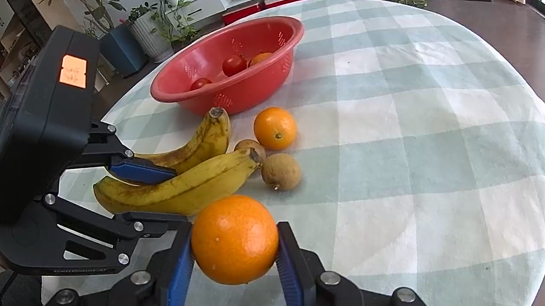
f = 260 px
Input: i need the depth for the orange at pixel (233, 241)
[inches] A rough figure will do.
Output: Estimated at 4 inches.
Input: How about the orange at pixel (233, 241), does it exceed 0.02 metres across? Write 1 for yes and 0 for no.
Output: 1
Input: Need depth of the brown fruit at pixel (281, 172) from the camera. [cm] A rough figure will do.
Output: Roughly 18 centimetres from the viewpoint.
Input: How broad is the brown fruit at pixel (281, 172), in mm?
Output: It measures about 28 millimetres.
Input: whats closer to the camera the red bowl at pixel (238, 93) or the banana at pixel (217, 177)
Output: The banana, by the look of it.
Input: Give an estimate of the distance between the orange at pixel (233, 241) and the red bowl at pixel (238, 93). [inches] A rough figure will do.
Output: ~7 inches
